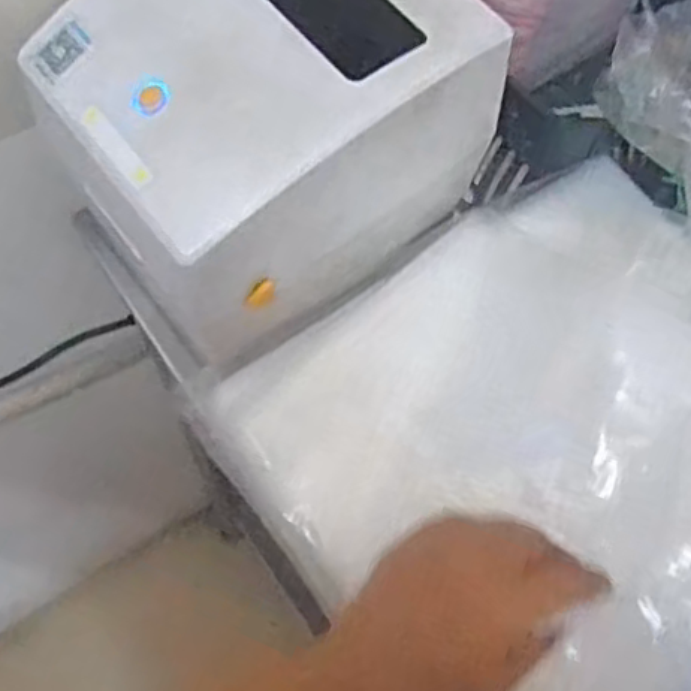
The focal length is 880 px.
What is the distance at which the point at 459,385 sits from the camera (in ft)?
1.64

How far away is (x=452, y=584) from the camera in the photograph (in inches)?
14.79

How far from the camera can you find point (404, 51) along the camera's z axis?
42.8cm

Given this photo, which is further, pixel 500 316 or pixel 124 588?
pixel 124 588

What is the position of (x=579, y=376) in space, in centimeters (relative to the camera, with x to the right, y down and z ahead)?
(12.7, 1.6, 47.6)

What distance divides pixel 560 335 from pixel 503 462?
0.08 metres

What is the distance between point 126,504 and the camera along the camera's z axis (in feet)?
4.01

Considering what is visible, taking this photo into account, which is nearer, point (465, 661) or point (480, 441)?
point (465, 661)

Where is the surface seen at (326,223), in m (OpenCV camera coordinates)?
(-0.010, -0.063, 0.452)

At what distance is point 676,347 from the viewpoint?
0.47 metres

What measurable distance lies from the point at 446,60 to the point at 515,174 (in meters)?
0.20

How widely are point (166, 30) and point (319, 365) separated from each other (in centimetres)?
20.1

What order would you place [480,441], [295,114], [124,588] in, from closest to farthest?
[295,114], [480,441], [124,588]

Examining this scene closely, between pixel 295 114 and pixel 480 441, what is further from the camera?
pixel 480 441

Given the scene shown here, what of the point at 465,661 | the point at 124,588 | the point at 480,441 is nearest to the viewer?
the point at 465,661

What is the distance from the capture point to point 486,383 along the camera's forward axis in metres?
0.49

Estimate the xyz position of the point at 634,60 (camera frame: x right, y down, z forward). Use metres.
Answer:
(0.159, -0.157, 0.484)

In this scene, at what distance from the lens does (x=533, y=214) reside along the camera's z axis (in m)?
0.54

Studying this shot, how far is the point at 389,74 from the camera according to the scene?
42.2 centimetres

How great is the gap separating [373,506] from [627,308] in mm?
175

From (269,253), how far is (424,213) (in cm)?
12.5

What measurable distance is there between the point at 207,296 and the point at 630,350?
22.5 cm

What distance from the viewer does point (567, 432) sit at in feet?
1.54
